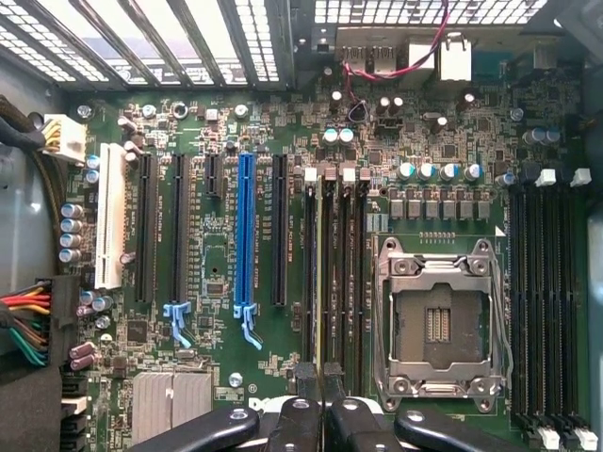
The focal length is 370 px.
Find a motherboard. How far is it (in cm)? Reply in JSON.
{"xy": [390, 234], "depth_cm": 22.6}
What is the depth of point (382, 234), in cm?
22.6
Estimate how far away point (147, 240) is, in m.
0.220
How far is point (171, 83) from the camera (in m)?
0.225
